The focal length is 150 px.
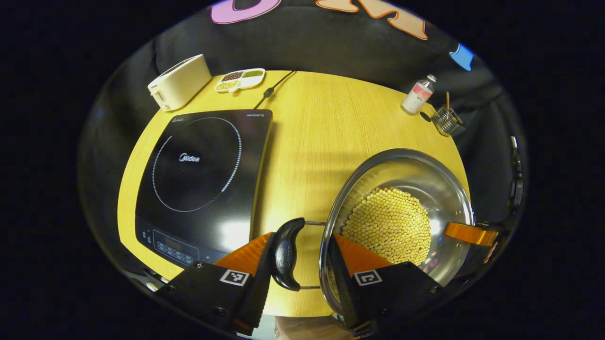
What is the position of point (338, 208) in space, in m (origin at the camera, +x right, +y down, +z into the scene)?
(0.033, 0.038, 0.138)

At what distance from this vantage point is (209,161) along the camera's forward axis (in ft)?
0.669

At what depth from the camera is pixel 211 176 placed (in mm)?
195

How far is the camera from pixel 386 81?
0.376m

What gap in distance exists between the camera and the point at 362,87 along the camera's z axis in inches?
15.24

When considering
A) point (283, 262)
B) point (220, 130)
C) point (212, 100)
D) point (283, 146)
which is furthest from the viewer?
point (212, 100)

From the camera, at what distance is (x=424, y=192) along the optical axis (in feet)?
0.634

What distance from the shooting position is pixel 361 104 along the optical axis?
35.0cm

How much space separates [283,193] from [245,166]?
0.080 meters

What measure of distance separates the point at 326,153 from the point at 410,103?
0.338m

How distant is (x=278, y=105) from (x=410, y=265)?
0.390 meters

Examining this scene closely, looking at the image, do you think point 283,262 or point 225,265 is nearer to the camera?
point 225,265

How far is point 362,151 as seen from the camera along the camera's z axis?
287mm

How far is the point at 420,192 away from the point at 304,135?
24.9 cm

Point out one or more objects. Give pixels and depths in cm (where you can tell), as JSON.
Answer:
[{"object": "steel pot", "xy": [439, 188]}, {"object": "black induction cooktop", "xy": [199, 165], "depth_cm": 19.9}, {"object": "white appliance", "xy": [180, 80]}, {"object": "divided dish", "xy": [240, 78], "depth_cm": 35.8}]

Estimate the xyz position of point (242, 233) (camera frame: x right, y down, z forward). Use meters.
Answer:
(-0.078, 0.088, 0.169)

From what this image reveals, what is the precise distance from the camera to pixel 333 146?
28.7 centimetres

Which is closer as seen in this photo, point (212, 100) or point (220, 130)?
point (220, 130)
